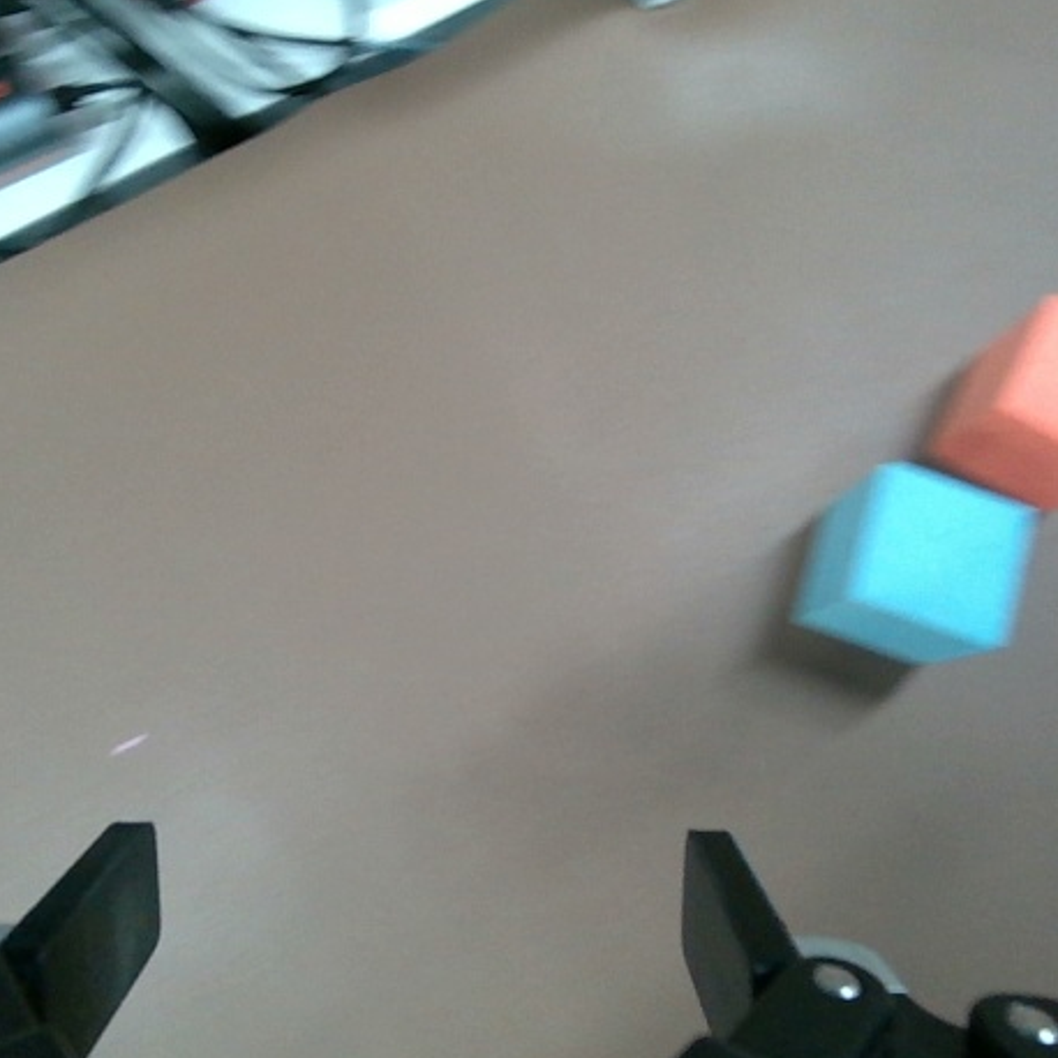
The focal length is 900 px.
Looking at the light blue block at (915, 571), how wide is it?
A. 0.08m B. 0.39m C. 0.18m D. 0.04m
A

i need the depth for the light blue block at (915, 571)
A. 0.61m B. 0.35m
B

